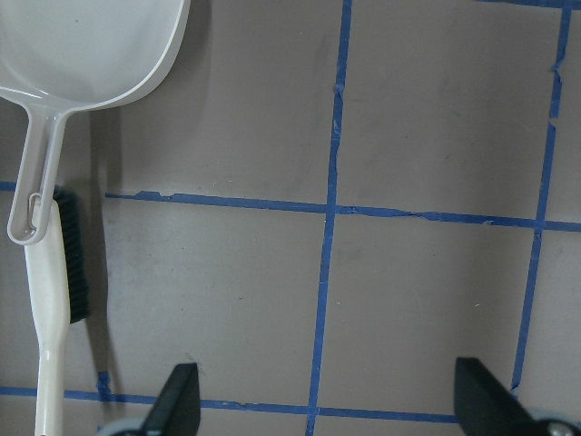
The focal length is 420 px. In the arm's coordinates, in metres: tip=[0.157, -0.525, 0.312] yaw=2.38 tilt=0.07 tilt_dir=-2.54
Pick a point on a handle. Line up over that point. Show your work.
Handle: pixel (39, 163)
Where the gripper would land: (300, 258)
Error right in the image ≈ -0.241 m
Error up in the image ≈ 0.103 m
Image right, in the arm's axes = (cos(yaw), sin(yaw)) = (cos(2.38), sin(2.38)) = (-0.724, 0.690)
Image up, in the arm's axes = (-sin(yaw), cos(yaw)) = (-0.690, -0.724)
Move = error right × image right + error up × image up = -0.241 × (-0.724, 0.690) + 0.103 × (-0.690, -0.724) = (0.103, -0.241) m
Target = tip + move = (0.157, -0.525) + (0.103, -0.241) = (0.260, -0.766) m
Distance to move = √(0.103² + (-0.241)²) = 0.262 m
Already lined up (within 0.02 m)? 0.262 ≥ 0.02, so no
